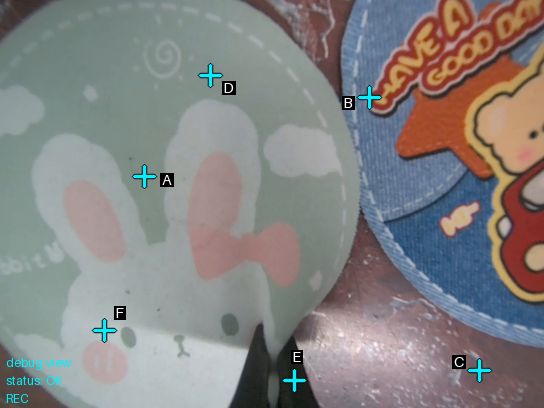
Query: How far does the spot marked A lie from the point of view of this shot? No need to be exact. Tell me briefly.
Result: Around 0.09 m.
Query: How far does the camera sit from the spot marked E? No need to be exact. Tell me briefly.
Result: Roughly 0.07 m from the viewpoint.
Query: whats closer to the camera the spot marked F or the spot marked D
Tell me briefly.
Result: The spot marked D, by the look of it.
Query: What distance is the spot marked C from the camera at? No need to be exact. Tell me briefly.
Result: Roughly 0.10 m.
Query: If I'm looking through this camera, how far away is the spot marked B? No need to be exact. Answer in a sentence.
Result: Its depth is about 0.08 m.
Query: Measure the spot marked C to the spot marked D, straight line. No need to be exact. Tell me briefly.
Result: Just about 0.15 m.
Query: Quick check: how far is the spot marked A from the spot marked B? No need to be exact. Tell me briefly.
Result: Straight line: 0.09 m.
